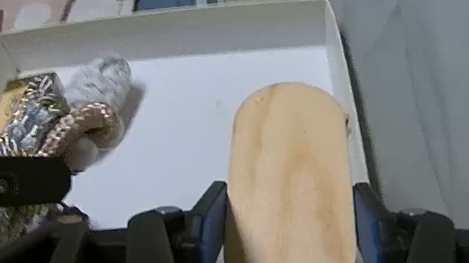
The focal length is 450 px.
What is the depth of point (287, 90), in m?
0.160
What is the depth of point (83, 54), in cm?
38.6
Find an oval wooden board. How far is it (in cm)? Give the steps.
Position in the image: (288, 194)
Edges: (227, 197), (352, 197)
Apparent size = 352 - 227 = 125 px
Physical size ≈ 3.7 cm
Depth = focal length × physical size / apparent size = 450 × 3.7 / 125 = 13.3 cm
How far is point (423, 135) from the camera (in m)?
0.261
